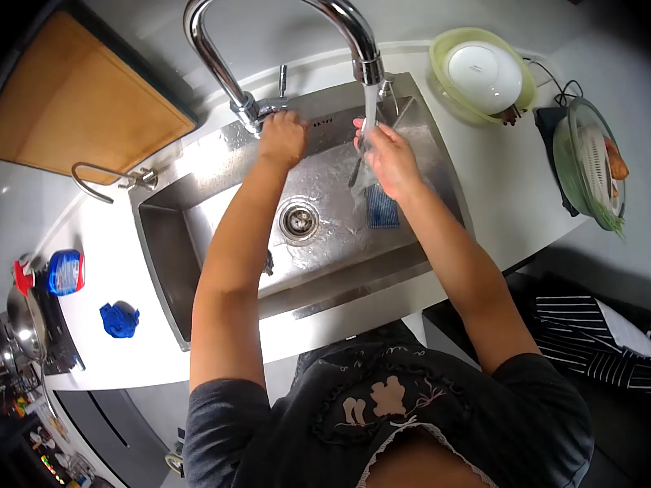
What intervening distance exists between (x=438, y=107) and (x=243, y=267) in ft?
1.690

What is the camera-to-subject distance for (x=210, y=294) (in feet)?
0.751

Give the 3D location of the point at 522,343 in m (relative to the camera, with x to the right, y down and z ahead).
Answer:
(0.225, 0.112, 0.203)

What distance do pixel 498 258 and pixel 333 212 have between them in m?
0.452

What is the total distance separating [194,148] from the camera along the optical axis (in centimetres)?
60.9

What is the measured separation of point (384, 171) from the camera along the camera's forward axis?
337 mm

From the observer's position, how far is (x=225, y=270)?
0.243 metres

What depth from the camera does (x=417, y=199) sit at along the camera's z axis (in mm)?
321

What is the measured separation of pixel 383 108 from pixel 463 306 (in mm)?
608

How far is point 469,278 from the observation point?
28.1 centimetres

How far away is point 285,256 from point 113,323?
0.527 metres

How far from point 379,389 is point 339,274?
43.6 cm

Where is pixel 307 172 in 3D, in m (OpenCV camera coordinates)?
(-0.051, -0.200, 0.682)

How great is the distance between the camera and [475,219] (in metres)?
0.481

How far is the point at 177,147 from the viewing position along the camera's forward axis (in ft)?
1.550

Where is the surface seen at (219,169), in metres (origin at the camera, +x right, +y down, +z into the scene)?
(-0.255, -0.180, 0.546)

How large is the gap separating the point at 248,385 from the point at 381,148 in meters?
0.325

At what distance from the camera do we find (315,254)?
695 mm
